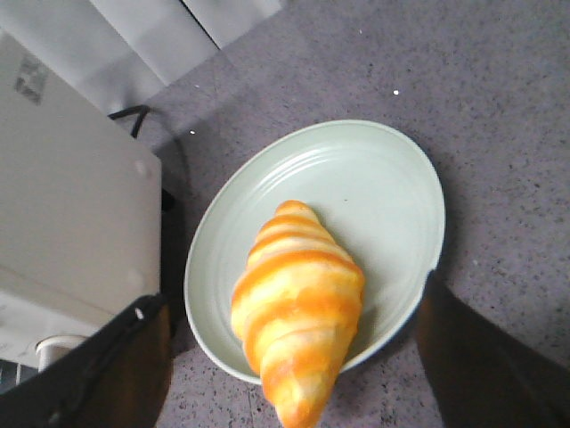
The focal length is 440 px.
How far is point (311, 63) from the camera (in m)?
0.450
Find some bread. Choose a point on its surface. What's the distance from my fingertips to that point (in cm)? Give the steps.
Where the fingertips would meet: pixel (293, 324), depth ≈ 11.7 cm
Bread: pixel (297, 292), depth ≈ 23.1 cm
Ahead = object depth - fingertip depth = 23.1 - 11.7 = 11.4 cm
Right of the fingertips ≈ 0.5 cm
Down from the fingertips ≈ 1.4 cm
Distance = √(ahead² + right² + down²) = √(11.4² + 0.5² + 1.4²) = 11.5 cm
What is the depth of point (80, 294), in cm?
26.9
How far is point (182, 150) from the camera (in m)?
0.492
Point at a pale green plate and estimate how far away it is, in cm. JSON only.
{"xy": [369, 182], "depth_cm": 31.7}
